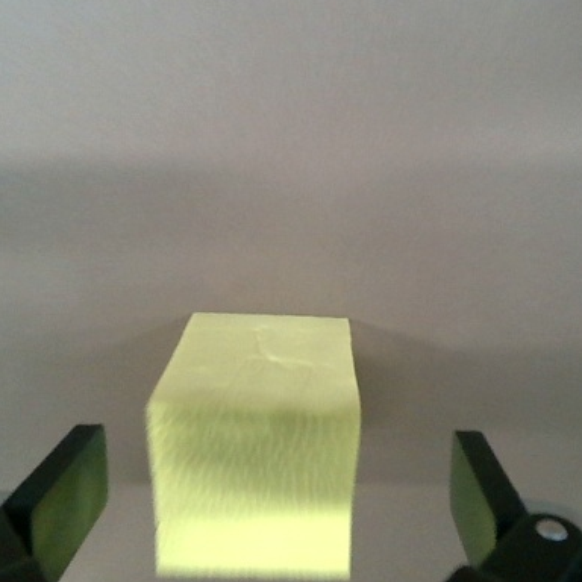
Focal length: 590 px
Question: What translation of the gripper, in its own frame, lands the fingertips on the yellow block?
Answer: About 0.008 m to the left, 0.014 m up and 0.005 m forward.

